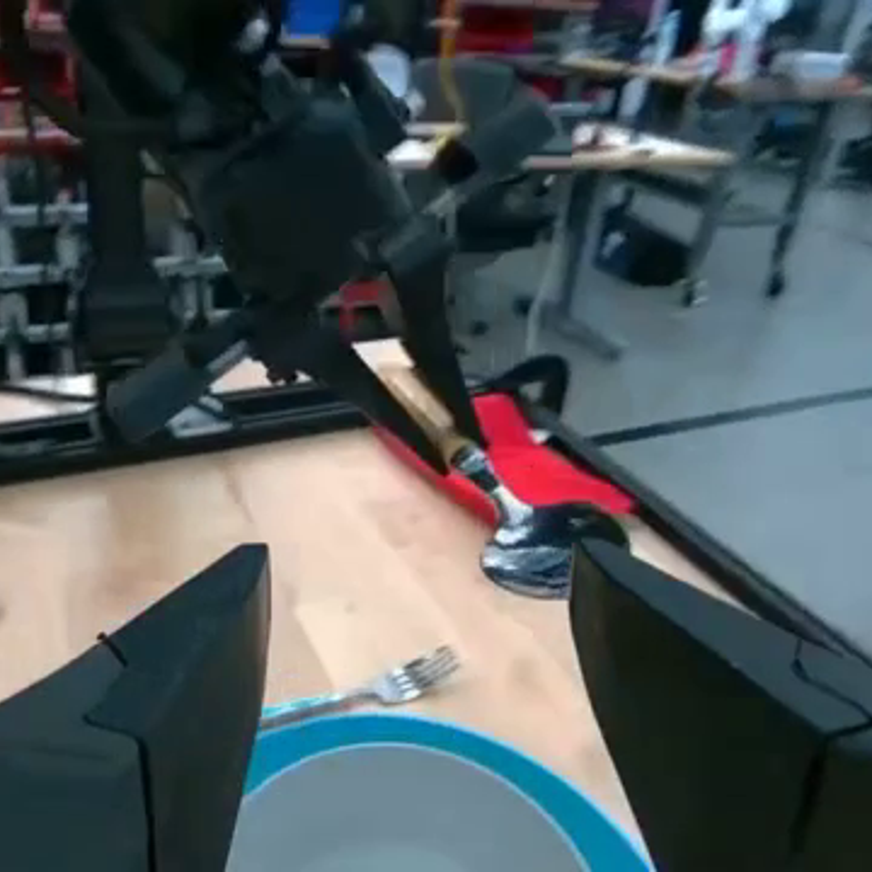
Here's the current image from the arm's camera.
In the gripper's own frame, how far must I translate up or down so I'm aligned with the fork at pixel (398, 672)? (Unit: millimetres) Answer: 241 mm down
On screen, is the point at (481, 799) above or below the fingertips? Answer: below
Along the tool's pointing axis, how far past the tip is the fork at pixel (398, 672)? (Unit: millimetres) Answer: 295 mm
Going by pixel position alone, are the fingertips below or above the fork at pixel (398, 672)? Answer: above
